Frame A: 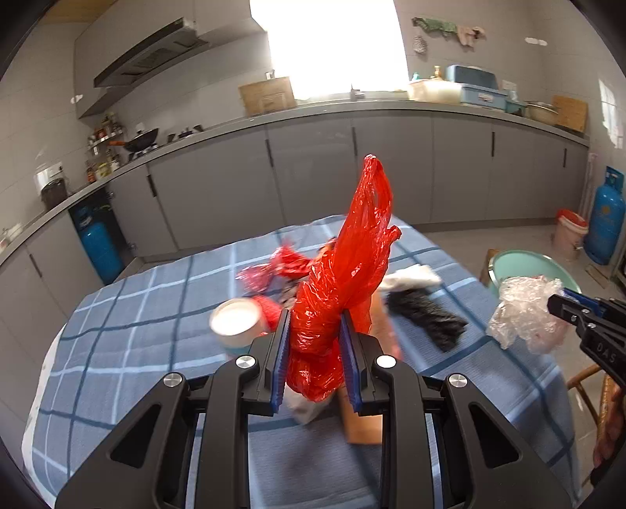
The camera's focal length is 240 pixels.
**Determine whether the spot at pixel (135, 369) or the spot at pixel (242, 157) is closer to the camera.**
The spot at pixel (135, 369)

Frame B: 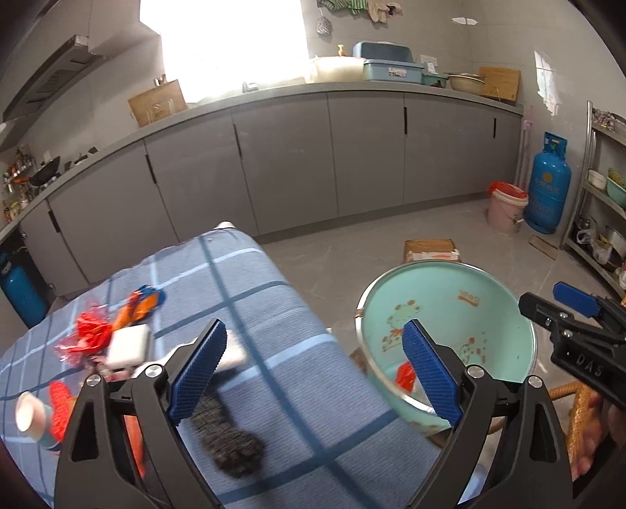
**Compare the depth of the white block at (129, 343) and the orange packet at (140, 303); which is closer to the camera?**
The white block

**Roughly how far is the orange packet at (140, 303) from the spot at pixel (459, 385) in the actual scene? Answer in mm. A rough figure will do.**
Approx. 352 mm

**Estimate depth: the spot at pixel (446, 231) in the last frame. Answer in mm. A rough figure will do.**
Approx. 1212 mm

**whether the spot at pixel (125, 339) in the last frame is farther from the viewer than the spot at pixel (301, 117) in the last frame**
No

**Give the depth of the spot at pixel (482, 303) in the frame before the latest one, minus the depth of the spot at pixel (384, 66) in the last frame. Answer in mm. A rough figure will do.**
-739 mm

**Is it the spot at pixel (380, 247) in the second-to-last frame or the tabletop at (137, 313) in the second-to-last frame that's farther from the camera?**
The tabletop at (137, 313) in the second-to-last frame

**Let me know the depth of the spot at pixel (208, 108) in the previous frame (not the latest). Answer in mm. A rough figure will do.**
Approx. 1463 mm

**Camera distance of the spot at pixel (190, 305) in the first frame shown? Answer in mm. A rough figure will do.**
Approx. 383 mm

